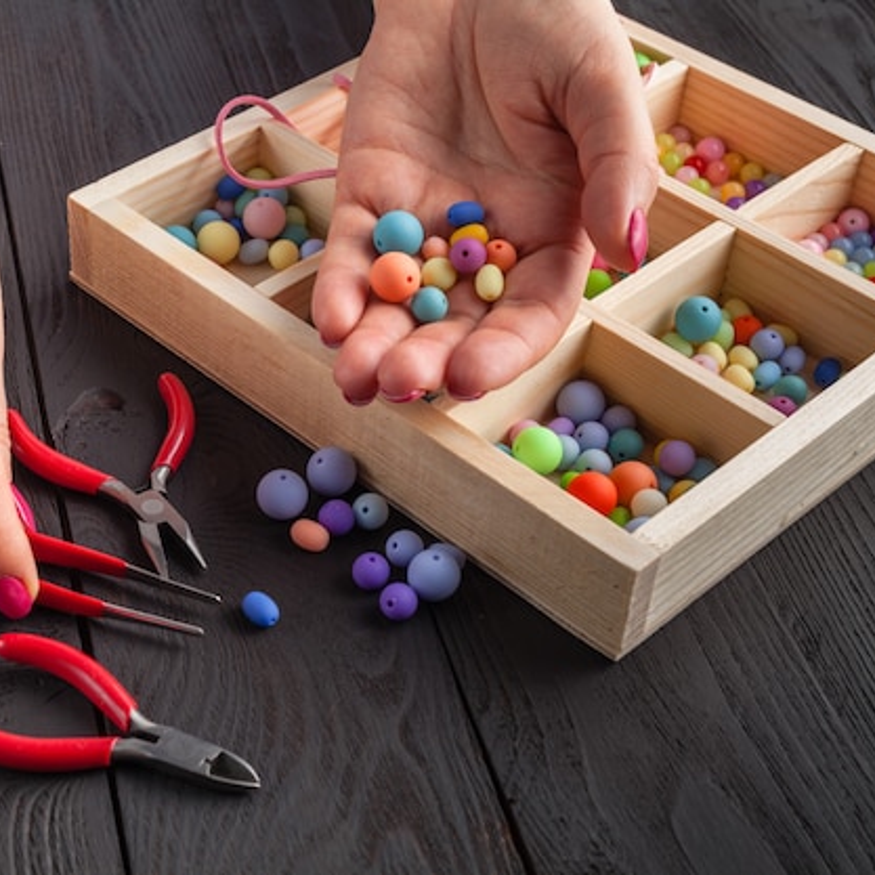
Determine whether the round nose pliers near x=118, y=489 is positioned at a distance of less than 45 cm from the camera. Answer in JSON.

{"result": false}

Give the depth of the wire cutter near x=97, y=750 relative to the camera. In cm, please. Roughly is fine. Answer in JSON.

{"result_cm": 68}

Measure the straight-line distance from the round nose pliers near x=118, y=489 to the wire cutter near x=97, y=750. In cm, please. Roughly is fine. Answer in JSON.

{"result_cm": 11}

